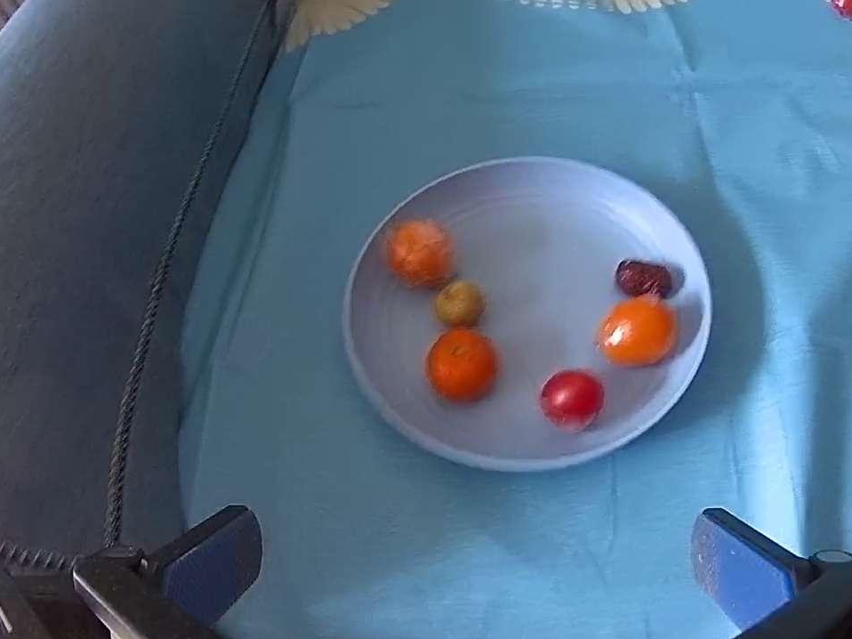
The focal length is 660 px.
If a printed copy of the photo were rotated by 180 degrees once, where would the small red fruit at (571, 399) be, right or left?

left

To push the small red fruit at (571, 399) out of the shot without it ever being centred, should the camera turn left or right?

left

